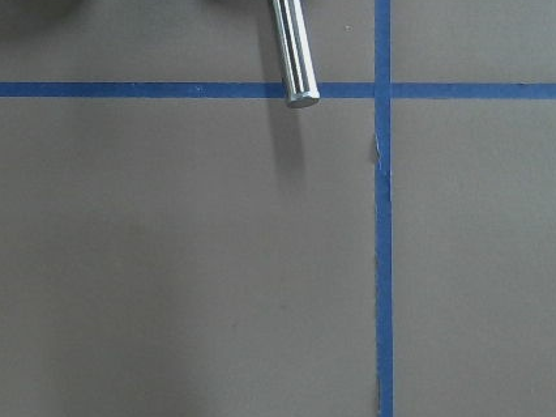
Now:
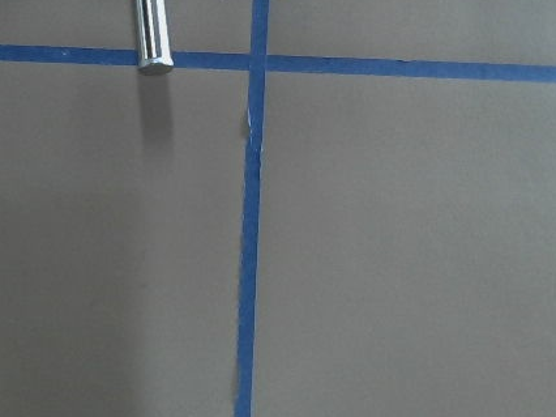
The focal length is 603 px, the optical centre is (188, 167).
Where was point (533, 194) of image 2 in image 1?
out of view
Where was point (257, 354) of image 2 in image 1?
[396, 370]
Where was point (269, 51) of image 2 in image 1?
[393, 79]
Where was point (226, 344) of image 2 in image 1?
[365, 361]
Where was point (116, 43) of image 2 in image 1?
[247, 77]
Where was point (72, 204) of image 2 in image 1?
[211, 231]
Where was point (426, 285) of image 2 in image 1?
out of view
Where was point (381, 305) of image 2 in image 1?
[515, 319]
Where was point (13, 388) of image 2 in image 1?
[163, 409]
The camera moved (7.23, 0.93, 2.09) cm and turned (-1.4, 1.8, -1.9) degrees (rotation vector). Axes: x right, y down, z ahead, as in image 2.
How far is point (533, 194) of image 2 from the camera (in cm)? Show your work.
Match in image 1: out of view, so can't triangulate
Depth by eye ~ 36.4 cm
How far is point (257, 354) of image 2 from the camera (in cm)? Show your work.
Match in image 1: (396, 370)
Lens distortion: small
Without the rotation = (396, 370) rotated by (1.4, -1.8, 1.9) degrees = (367, 358)
Shift in x = 367 - 257 = 110 px
Pixels from centre = 367 - 188 = 179 px
Depth = (focal length * move right - pixels from centre * move ahead) / shift = (603 * 7.23 - 179 * 2.09) / 110 = (4359.69 - 374.11) / 110 = 3985.58 / 110 = 36.2 cm
